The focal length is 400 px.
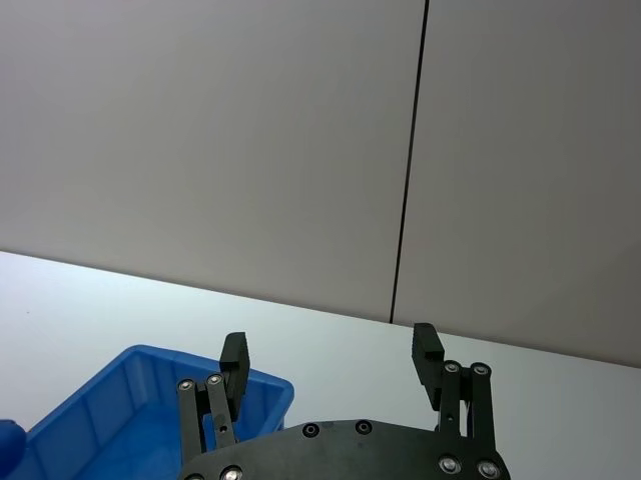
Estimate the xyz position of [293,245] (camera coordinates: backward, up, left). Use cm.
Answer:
(-56.7, -0.7, 3.5)

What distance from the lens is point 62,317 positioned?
1.817ft

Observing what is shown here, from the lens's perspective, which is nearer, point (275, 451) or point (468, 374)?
point (275, 451)

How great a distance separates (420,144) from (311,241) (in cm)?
19.5

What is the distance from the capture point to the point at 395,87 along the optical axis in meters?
0.453

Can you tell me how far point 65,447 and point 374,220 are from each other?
0.396m

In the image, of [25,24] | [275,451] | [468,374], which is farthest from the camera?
[25,24]

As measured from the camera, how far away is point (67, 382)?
1.470 ft

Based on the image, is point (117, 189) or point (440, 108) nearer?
point (440, 108)

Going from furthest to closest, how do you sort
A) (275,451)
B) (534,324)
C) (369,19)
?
(534,324)
(369,19)
(275,451)

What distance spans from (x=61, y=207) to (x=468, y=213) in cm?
64.4

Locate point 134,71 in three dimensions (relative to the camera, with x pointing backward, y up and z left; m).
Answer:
(-0.535, 0.232, 0.251)

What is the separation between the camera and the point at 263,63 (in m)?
0.484

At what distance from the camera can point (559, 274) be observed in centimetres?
47.4

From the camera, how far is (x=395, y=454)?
10.5 cm

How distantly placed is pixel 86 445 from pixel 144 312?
0.798 feet

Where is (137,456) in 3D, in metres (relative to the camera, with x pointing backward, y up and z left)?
(-0.356, -0.197, 0.165)

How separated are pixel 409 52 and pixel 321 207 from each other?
21.5 cm

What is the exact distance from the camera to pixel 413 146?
472 millimetres

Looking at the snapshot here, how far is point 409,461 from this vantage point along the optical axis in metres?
0.104

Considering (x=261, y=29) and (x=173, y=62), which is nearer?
(x=261, y=29)

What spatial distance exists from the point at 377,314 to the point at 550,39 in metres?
0.386

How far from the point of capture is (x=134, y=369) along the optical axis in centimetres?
38.9
